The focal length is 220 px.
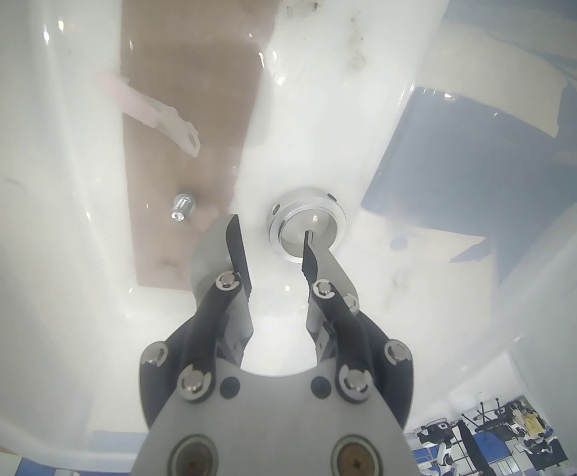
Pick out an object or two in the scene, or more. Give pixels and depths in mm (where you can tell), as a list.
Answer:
- clear bin [45,203]
- shaft collar [311,212]: 138 mm

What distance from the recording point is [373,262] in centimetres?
17.5

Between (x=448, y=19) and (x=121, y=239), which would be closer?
(x=448, y=19)

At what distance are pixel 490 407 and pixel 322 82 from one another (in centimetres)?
549.0

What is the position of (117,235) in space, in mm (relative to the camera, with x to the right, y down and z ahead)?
(-107, -2, 139)

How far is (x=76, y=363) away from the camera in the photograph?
0.222 m

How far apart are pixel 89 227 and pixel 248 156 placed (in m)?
0.113

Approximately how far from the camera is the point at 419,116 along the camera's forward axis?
11.4 cm

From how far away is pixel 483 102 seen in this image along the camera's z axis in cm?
11.2

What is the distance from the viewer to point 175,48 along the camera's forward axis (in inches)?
3.52

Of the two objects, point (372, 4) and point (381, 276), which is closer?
point (372, 4)

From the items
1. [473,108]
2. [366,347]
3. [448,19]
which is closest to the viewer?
[366,347]

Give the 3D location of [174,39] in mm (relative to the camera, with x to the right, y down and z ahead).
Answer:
(-46, -86, 88)

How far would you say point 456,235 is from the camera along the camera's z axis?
167 mm

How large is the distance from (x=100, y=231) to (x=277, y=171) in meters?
0.122

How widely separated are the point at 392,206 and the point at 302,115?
8.5 cm

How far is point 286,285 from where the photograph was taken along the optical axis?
180 millimetres

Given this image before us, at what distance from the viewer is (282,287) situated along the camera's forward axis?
181mm
